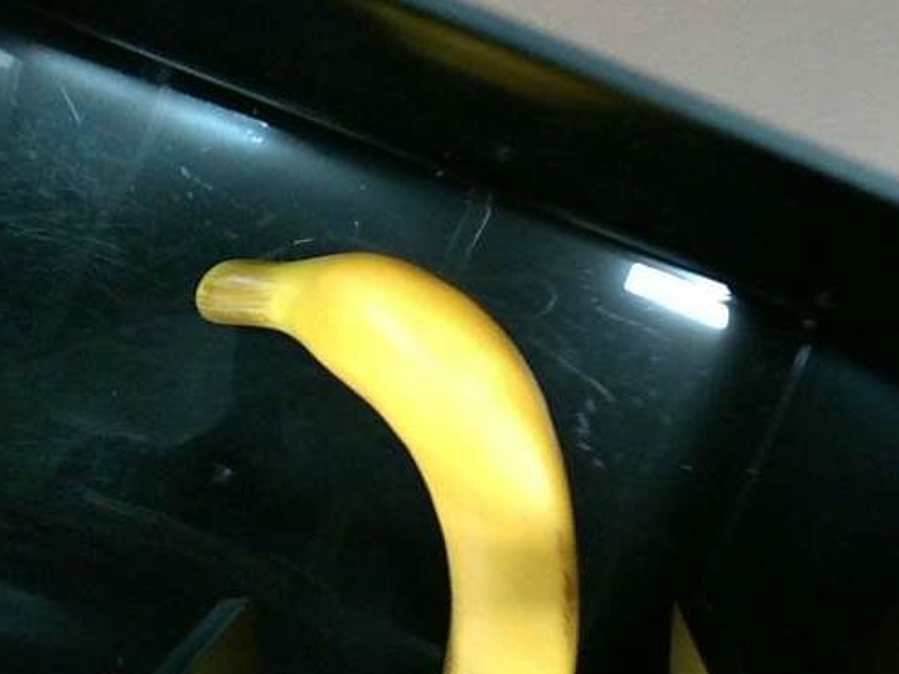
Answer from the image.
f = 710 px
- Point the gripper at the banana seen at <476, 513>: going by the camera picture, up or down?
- Up.
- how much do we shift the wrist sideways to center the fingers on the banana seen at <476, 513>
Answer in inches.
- Right 0.1 inches.
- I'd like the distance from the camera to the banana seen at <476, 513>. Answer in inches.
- 6.6 inches.
